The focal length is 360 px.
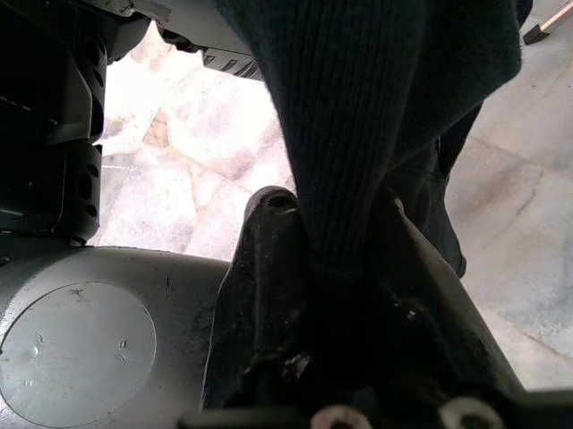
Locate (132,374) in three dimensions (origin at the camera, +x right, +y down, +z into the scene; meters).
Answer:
(-0.067, 0.070, 0.157)

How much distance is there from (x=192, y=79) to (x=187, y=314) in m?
0.911

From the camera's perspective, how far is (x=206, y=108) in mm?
928

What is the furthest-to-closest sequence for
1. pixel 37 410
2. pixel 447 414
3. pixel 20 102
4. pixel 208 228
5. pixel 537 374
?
pixel 208 228, pixel 537 374, pixel 20 102, pixel 37 410, pixel 447 414

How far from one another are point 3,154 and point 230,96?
0.795 metres

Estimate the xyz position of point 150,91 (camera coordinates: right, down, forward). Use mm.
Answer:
(-381, -335, 1001)

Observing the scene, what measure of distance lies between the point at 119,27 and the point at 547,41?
84.2 cm

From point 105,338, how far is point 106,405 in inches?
1.06

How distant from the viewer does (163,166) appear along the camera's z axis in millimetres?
933

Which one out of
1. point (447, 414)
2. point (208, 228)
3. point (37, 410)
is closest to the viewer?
point (447, 414)

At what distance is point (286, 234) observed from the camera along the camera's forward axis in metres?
0.064

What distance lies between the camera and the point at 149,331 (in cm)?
16.2

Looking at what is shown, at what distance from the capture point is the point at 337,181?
58mm

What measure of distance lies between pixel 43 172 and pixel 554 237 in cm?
74.5

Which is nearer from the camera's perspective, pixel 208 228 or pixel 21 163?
pixel 21 163

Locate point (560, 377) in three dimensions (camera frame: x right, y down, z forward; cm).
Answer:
(43.4, 26.5, 58.5)

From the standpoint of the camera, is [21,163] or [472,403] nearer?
[472,403]

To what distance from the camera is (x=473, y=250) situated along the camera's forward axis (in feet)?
2.220

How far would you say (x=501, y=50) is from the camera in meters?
0.070

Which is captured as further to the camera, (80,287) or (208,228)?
(208,228)

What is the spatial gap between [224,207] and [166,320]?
699mm

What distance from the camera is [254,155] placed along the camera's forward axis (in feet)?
2.824

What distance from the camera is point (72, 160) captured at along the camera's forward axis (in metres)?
0.196
